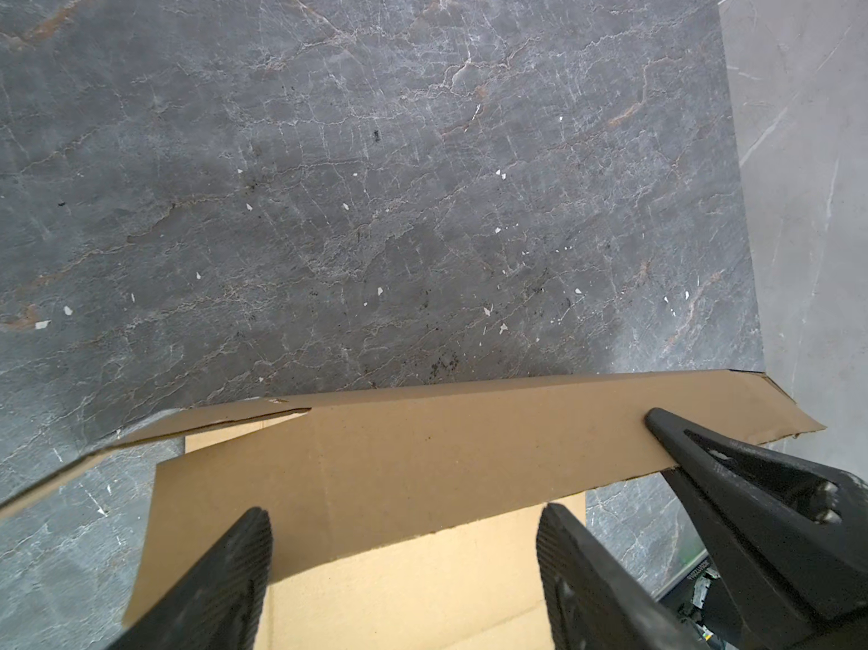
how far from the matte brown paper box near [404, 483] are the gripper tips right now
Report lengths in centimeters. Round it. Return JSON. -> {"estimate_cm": 3}
